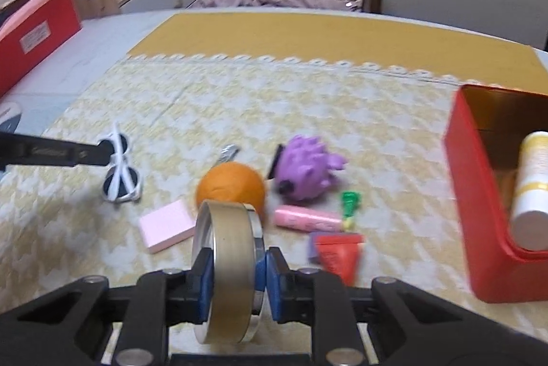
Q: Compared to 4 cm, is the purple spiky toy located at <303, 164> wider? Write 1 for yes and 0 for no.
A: 1
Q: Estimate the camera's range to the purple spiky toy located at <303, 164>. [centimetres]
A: It's about 26.7 cm away.
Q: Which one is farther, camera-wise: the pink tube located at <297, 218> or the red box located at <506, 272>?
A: Farther: the pink tube
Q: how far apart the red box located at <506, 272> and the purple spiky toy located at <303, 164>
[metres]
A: I get 0.167 m.
